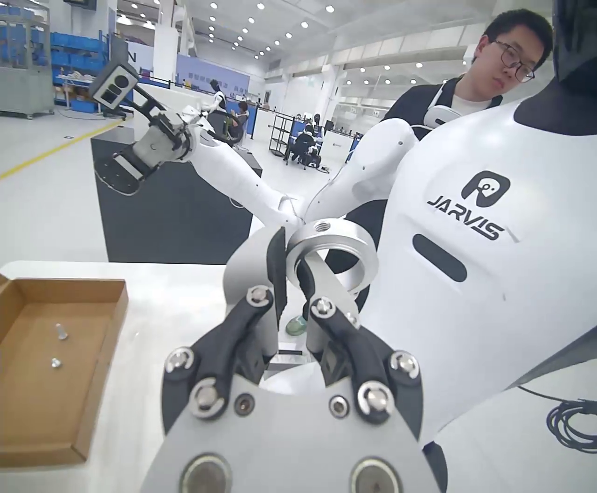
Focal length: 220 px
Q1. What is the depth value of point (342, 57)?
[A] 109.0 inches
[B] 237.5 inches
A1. [B] 237.5 inches

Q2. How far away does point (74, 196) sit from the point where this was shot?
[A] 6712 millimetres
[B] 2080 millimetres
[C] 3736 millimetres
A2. [B] 2080 millimetres

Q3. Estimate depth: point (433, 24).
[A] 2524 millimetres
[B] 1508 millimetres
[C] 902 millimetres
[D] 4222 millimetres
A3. [D] 4222 millimetres

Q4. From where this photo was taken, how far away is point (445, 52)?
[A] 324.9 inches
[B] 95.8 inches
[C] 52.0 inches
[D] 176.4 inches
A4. [D] 176.4 inches

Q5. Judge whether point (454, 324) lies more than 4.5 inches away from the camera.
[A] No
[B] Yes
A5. [B] Yes

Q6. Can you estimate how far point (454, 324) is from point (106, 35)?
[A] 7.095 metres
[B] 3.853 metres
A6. [A] 7.095 metres

